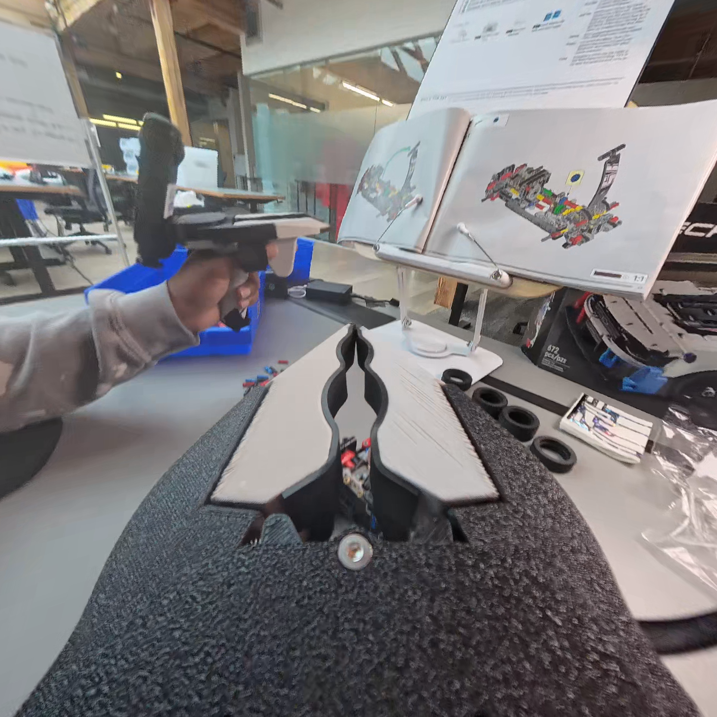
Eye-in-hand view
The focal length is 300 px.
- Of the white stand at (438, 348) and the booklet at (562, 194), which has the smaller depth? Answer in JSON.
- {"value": "booklet"}
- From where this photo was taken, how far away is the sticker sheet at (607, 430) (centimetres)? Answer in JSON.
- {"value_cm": 37.0}
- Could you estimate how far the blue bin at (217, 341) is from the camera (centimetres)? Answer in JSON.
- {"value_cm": 45.1}
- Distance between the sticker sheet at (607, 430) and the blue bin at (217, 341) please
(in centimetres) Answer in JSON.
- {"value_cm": 53.6}
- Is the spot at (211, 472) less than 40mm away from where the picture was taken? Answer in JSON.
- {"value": false}
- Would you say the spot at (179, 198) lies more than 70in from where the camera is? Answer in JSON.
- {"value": true}
